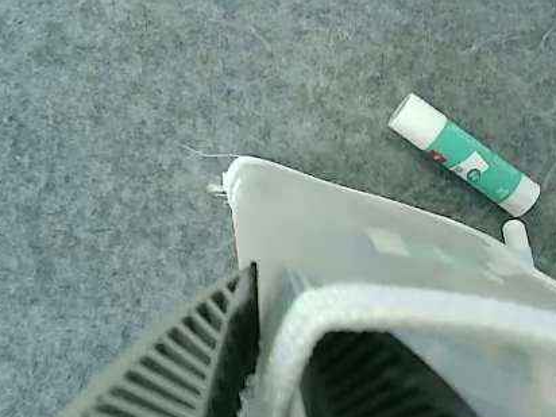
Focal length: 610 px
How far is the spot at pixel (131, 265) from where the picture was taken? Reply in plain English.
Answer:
Measured from the camera, the spot at pixel (131, 265) is 10.6 in away.
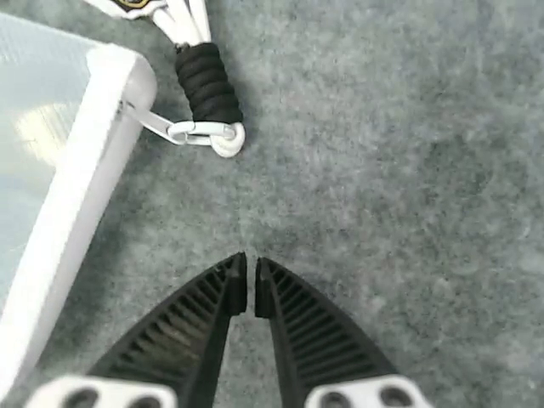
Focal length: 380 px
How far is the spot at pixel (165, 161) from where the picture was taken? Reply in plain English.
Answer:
Measured from the camera, the spot at pixel (165, 161) is 5.8 in away.
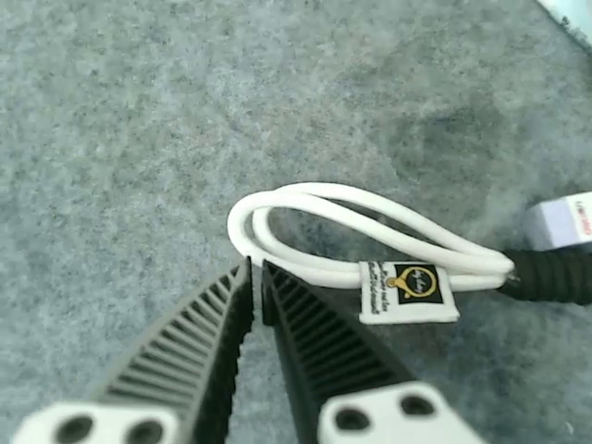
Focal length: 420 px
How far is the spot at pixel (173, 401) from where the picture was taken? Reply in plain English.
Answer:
Measured from the camera, the spot at pixel (173, 401) is 3.1 in away.
